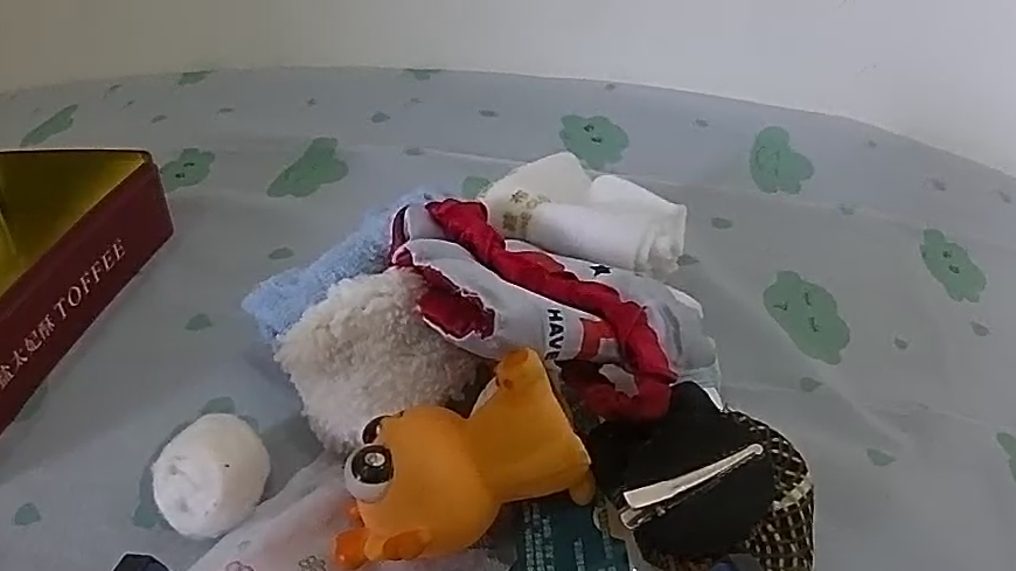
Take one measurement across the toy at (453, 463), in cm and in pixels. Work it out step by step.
Real size ≈ 6.4 cm
Endpoints: (354, 501), (568, 420)
Apparent size = √((568 − 354)² + (501 − 420)²) = 229 px
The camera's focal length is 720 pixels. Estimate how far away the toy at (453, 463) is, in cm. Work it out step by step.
Depth = focal length × real size / apparent size = 720 × 6.4 / 229 = 20.1 cm
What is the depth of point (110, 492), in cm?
26.4
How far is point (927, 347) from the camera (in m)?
0.300
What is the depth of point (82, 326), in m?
0.339
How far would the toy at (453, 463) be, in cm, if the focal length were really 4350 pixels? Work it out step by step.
Depth = focal length × real size / apparent size = 4350 × 6.4 / 229 = 121.6 cm
